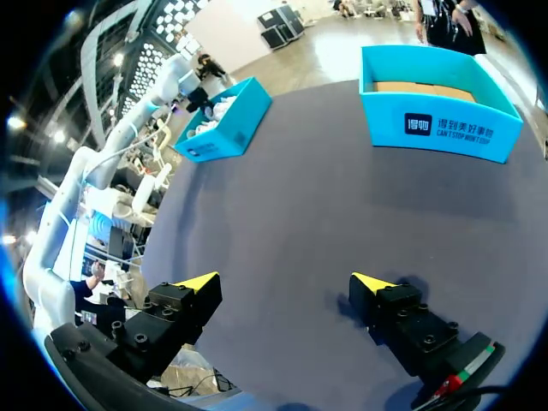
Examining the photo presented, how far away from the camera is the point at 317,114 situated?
48.5 cm

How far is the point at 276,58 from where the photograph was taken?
3386 mm

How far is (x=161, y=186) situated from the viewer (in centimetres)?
215.3

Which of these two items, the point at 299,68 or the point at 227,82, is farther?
the point at 227,82

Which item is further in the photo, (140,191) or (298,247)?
(140,191)

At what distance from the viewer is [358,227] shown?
30.9cm

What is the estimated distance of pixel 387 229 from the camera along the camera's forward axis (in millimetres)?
280

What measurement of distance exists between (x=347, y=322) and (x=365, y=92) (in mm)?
417

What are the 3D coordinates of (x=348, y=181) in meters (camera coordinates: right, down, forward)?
(0.130, -0.061, 0.354)

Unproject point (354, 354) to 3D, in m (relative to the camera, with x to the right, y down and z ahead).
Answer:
(0.116, 0.243, 0.216)

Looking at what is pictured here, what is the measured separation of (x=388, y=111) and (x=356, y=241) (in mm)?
247

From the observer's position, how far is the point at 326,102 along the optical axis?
490 mm

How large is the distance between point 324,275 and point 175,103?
26.721 feet

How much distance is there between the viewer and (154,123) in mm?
5278

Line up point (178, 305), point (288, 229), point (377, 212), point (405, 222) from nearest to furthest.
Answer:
point (178, 305)
point (405, 222)
point (377, 212)
point (288, 229)

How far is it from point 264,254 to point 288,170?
0.699 ft

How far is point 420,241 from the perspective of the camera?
24.1cm

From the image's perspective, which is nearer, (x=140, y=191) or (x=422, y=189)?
(x=422, y=189)

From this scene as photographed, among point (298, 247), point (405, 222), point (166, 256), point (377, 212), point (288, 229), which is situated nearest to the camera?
point (405, 222)

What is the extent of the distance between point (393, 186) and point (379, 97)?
169mm

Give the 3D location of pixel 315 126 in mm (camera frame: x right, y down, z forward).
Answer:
(83, -239, 467)

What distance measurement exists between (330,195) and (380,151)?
0.501 ft

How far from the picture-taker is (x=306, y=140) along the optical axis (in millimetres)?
458
